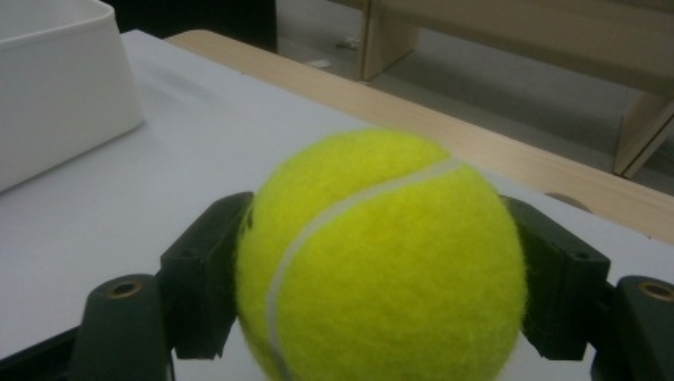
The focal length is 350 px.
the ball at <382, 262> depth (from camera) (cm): 6.0
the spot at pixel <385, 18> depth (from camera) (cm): 164.6
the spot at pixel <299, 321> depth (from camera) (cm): 6.2
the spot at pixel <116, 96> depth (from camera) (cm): 27.5
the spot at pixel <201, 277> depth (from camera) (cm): 6.6
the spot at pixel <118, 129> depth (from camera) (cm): 28.9
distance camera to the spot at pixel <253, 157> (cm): 28.7
